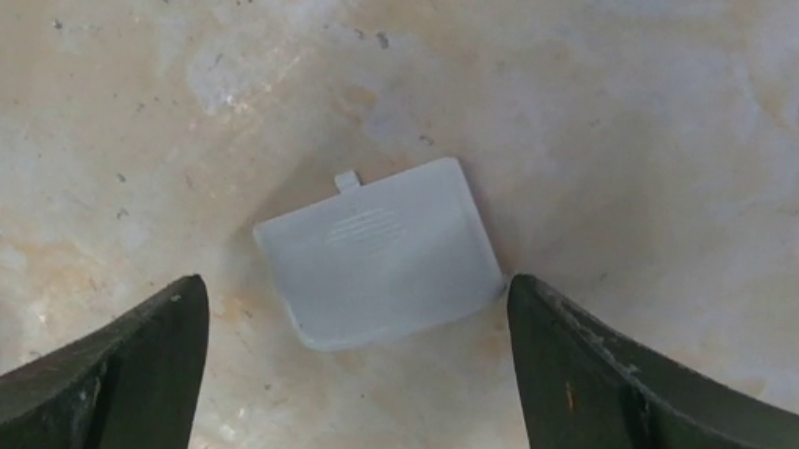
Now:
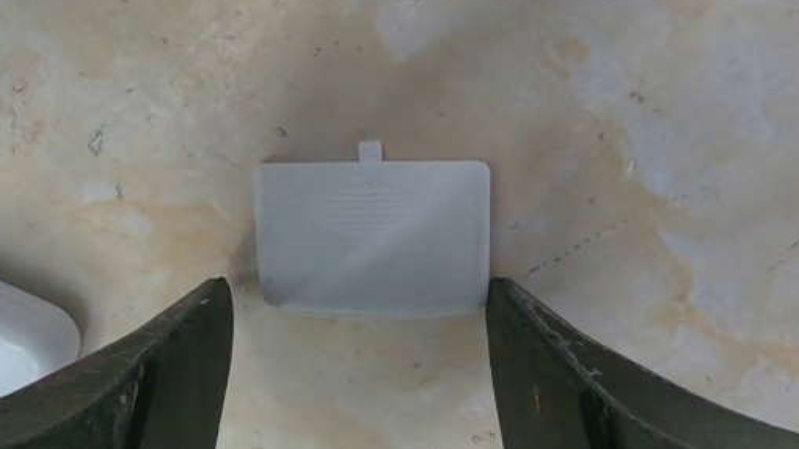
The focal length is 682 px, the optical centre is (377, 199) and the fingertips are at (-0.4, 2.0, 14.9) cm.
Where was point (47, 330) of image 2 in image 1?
out of view
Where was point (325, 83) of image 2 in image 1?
[151, 134]
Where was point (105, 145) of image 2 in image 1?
out of view
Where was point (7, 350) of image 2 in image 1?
out of view
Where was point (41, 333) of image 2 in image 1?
out of view
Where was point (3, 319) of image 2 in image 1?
out of view
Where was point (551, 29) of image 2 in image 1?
[338, 79]
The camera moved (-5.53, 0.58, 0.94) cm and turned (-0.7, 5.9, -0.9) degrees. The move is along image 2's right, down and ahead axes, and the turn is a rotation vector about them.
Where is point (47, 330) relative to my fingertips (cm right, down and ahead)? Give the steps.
In image 1: out of view, so can't triangulate
Depth by eye: about 14.9 cm
Right of the camera = (x - centre x) * depth / focal length = (47 - 377) * 14.9 / 682 = -7.2 cm
Down from the camera = (y - centre y) * depth / focal length = (330 - 199) * 14.9 / 682 = 2.9 cm
From the fingertips = (right, down, depth) - fingertips = (-7.2, 2.9, 14.9) - (-0.4, 2.0, 14.9) = (-6.8, 0.9, 0.0) cm
Between the fingers? no
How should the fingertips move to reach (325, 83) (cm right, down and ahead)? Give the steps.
In image 1: (151, 134)
Lens distortion: small
Without the rotation = (151, 134) rotated by (0.7, -5.9, 0.9) degrees = (71, 118)
Parallax in x = 71 - 325 = -254 px
Pixels from centre = 71 - 377 = -306 px
Depth = (focal length * move right - pixels from centre * move ahead) / parallax = (682 * (-5.53) - (-306) * 0.94) / (-254) = (-3771.46 - (-287.64)) / (-254) = -3483.82 / (-254) = 13.7 cm
Right of the camera = (x - centre x) * depth / focal length = (325 - 377) * 13.7 / 682 = -1.0 cm
Down from the camera = (y - centre y) * depth / focal length = (83 - 199) * 13.7 / 682 = -2.3 cm
From the fingertips = (right, down, depth) - fingertips = (-1.0, -2.3, 13.7) - (-0.4, 2.0, 14.9) = (-0.6, -4.3, -1.2) cm
Between the fingers? no
